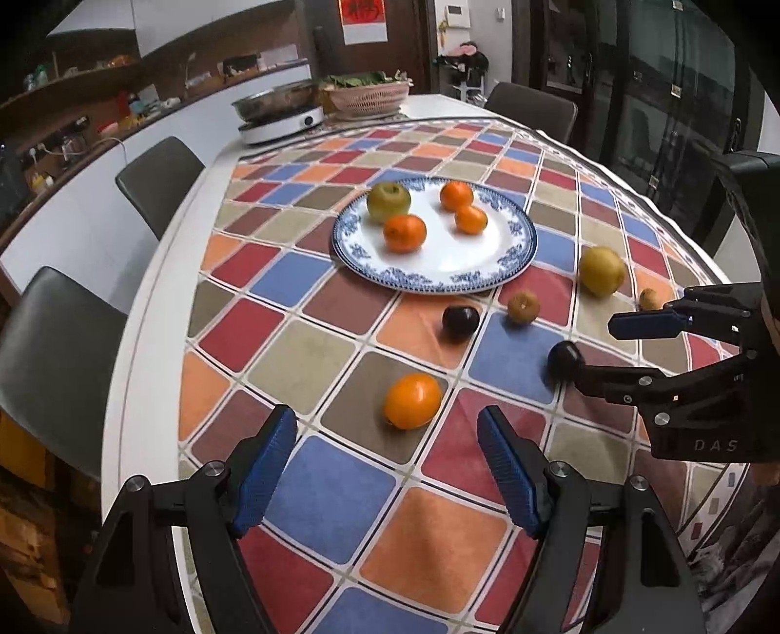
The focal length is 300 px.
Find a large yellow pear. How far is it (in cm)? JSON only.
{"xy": [601, 271], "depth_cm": 21.1}
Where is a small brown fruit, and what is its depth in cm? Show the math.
Pixel: (523, 306)
Opposite edges: (523, 290), (523, 326)
Size in the image = 326 - 290 = 36 px
Actual size ≈ 2.7 cm
Depth = focal length * actual size / size in the image = 300 * 2.7 / 36 = 22.5 cm
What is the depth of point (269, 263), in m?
0.303
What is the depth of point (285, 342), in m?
0.236
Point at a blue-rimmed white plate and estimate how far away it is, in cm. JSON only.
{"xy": [488, 281], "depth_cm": 24.0}
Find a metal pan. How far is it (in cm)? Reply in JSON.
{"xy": [281, 110], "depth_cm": 57.8}
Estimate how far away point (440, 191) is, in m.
0.317
